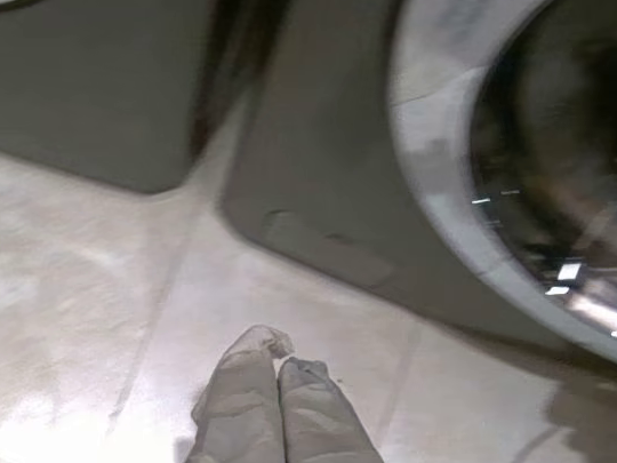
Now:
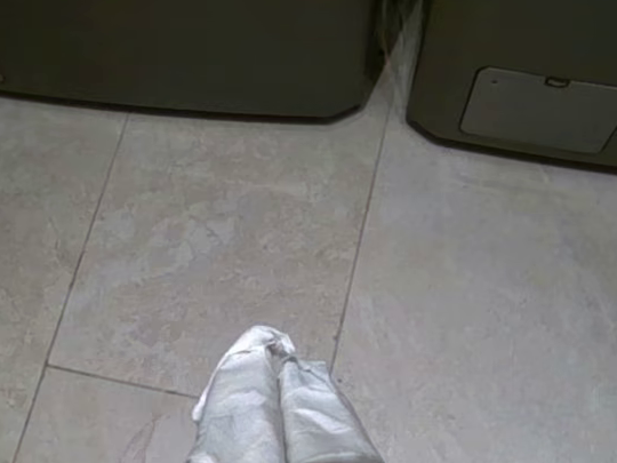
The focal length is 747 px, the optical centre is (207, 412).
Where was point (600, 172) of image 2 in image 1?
[373, 296]
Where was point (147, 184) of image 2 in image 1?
out of view
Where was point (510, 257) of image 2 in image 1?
hidden
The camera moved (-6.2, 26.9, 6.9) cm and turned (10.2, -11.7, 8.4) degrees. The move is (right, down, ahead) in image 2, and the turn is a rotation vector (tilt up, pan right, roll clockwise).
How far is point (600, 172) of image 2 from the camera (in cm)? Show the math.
Same point in image 1: (373, 296)
Lens distortion: small
Corrected for the turn = (373, 296) rotated by (-10.2, 11.7, -8.4) degrees = (529, 391)
Disparity in y = 391 - 172 = 219 px
Pixels from centre = 391 - 412 = -21 px
Depth = (focal length * move down - pixels from centre * move ahead) / disparity = (747 * 26.9 - (-21) * 6.9) / 219 = (20094.3 - (-144.9)) / 219 = 20239.2 / 219 = 92.4 cm
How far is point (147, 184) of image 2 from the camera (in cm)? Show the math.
Same point in image 1: out of view, so can't triangulate
Estimated depth: about 98.7 cm
